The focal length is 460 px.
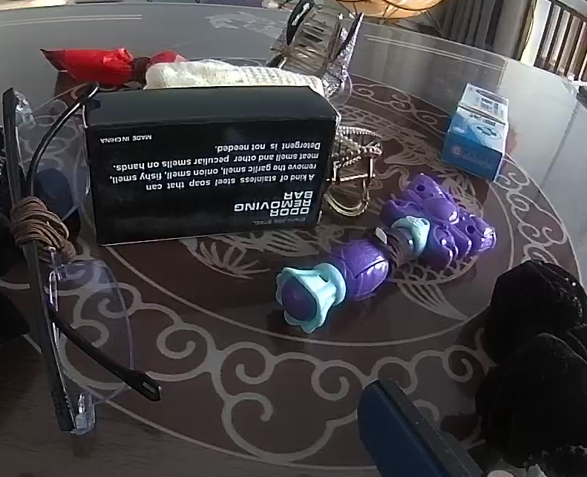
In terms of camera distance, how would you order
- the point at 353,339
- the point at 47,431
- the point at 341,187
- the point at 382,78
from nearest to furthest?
the point at 47,431
the point at 353,339
the point at 341,187
the point at 382,78

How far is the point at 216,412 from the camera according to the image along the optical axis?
17.2 centimetres

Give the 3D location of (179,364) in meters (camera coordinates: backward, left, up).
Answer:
(-0.184, 0.047, -0.054)

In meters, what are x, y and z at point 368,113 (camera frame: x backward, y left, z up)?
(-0.396, -0.071, 0.110)

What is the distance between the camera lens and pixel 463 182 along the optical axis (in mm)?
345

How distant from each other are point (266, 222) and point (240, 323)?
0.07 m

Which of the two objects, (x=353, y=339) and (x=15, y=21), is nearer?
(x=353, y=339)

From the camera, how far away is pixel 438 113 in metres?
0.43

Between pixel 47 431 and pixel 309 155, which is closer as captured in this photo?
pixel 47 431

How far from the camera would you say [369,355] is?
20.9 centimetres

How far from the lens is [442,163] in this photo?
1.174ft

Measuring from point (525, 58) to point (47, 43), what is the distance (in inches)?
106.77

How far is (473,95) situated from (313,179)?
28.4 centimetres

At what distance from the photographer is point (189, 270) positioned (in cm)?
22.4

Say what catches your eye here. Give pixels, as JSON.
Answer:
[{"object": "brown hair tie", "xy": [37, 220]}]

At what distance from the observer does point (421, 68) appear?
1.741 ft

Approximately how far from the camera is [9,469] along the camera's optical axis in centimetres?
13.1

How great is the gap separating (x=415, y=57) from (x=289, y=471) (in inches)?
21.34
